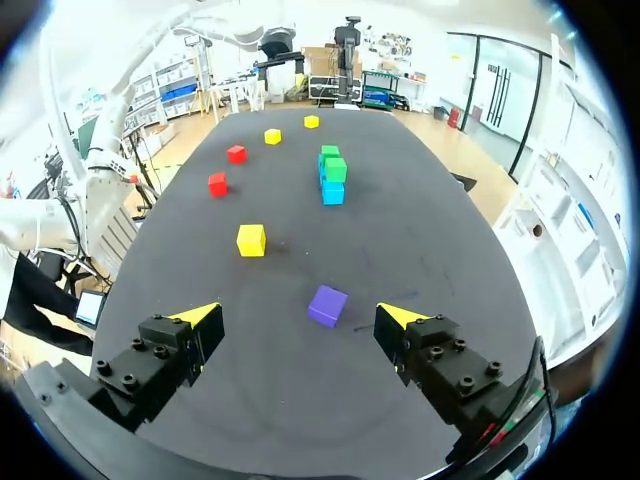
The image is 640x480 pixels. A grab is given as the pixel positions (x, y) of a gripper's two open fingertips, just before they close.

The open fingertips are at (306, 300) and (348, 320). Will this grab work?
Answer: Yes

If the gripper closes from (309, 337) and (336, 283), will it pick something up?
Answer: Yes

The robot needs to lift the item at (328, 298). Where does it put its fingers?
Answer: [[305, 300], [349, 320]]

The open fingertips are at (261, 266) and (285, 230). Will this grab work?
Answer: No

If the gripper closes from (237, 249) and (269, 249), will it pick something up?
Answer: Yes

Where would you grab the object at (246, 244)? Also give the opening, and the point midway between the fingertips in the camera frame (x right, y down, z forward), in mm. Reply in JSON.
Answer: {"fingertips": [[235, 245], [273, 245]], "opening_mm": 52, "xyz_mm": [-70, 16, 273]}

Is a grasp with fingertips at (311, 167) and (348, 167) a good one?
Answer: Yes

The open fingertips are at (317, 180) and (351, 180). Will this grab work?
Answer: Yes

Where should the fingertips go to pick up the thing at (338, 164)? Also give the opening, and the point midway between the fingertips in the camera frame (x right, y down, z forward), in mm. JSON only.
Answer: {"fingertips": [[318, 174], [347, 174]], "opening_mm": 50, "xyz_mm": [44, -99, 346]}

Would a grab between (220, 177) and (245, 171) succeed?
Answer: No

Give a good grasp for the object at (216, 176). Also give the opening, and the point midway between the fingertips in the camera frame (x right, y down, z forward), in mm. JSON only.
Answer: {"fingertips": [[207, 191], [233, 185]], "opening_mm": 52, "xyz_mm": [-159, -82, 362]}

